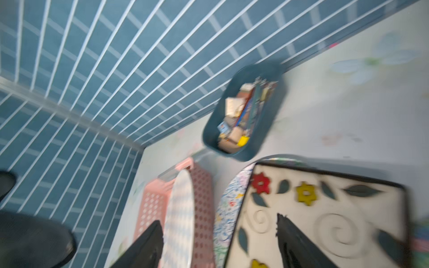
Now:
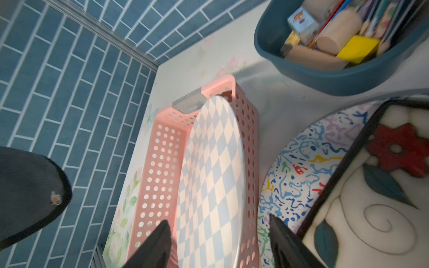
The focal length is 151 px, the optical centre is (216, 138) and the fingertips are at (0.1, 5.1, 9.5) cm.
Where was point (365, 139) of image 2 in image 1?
[249, 181]
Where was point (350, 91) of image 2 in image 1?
[245, 159]
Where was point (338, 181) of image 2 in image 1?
[243, 204]
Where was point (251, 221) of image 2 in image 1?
[208, 242]
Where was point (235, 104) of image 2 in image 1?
[193, 173]
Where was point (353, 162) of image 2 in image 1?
[247, 193]
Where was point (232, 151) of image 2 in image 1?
[190, 198]
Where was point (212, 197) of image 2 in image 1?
[183, 231]
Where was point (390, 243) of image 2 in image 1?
[263, 227]
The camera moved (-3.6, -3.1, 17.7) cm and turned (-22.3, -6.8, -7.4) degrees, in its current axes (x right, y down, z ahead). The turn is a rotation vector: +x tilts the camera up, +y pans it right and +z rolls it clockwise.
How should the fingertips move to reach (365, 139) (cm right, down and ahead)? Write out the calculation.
Same point in image 1: (249, 181)
Lens distortion: small
Without the rotation = (249, 181) rotated by (22.3, 6.8, 7.4) degrees = (265, 127)
Disparity in x = 265 - 365 = -100 px
Pixels from centre = 265 - 216 = 49 px
Depth = (focal length × move right - pixels from centre × move ahead) / disparity = (151 × (-3.6) - 49 × 17.7) / (-100) = (-543.6 - 867.3) / (-100) = -1410.9 / (-100) = 14.1 cm
Right of the camera = (x - centre x) × depth / focal length = (365 - 216) × 14.1 / 151 = 13.9 cm
Down from the camera = (y - centre y) × depth / focal length = (139 - 138) × 14.1 / 151 = 0.1 cm
Offset = (right, down, depth) - fingertips = (13.9, 0.1, 14.1) - (0.1, 5.1, 9.5) = (13.8, -5.0, 4.6) cm
Is that point where the fingertips would close? no
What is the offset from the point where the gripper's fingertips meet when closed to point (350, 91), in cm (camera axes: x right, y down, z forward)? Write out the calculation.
Same point in image 1: (245, 159)
Lens distortion: small
Without the rotation = (245, 159) rotated by (22.3, 6.8, 7.4) degrees = (266, 104)
Disparity in x = 266 - 350 = -84 px
Pixels from centre = 266 - 216 = 50 px
Depth = (focal length × move right - pixels from centre × move ahead) / disparity = (151 × (-3.6) - 50 × 17.7) / (-84) = (-543.6 - 885) / (-84) = -1428.6 / (-84) = 17.0 cm
Right of the camera ≈ 15.1 cm
Down from the camera ≈ -5.1 cm
Offset = (right, down, depth) - fingertips = (15.1, -5.1, 17.0) - (0.1, 5.1, 9.5) = (15.0, -10.2, 7.5) cm
Is that point where the fingertips would close? no
